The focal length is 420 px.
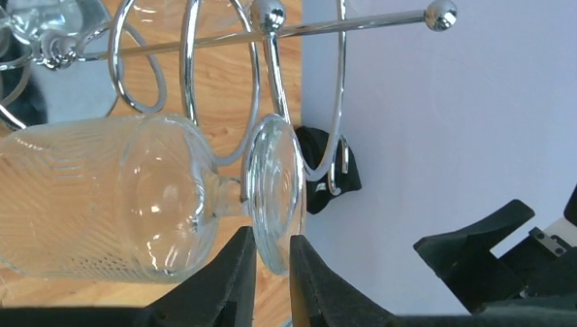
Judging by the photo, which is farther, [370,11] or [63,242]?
[370,11]

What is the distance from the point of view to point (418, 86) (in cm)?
78.9

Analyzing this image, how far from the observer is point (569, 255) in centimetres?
34.7

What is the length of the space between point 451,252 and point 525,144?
0.459 m

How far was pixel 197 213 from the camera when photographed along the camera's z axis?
14.9 centimetres

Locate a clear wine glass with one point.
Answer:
[95,198]

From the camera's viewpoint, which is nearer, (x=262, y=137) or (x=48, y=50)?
(x=262, y=137)

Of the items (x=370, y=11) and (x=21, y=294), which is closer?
(x=21, y=294)

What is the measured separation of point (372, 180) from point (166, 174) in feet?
2.391

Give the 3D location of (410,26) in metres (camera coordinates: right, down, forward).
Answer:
(0.222, -0.249, 0.783)

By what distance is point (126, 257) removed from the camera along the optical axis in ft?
0.458

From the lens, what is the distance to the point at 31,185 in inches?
5.57

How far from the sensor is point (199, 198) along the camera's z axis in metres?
0.150

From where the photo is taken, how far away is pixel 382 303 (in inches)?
33.81

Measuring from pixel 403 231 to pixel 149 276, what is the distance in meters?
0.739

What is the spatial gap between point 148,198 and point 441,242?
283 mm

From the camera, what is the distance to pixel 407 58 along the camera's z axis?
792 millimetres

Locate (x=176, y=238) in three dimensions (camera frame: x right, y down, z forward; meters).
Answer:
(-0.039, 0.026, 0.145)
